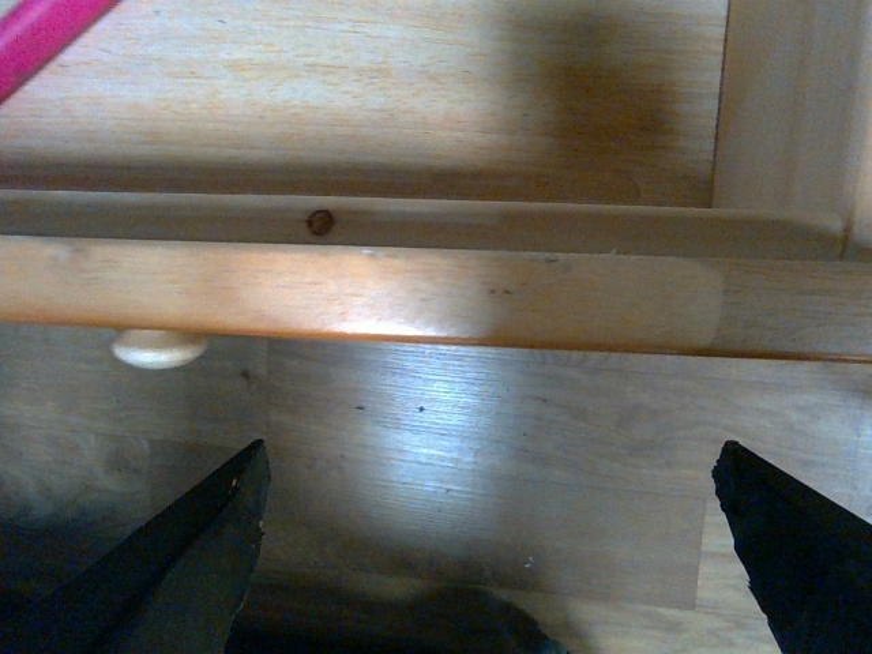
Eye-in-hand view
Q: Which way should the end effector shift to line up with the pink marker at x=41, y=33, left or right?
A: Left.
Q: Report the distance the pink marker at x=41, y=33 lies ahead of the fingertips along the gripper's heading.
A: 5.1 in.
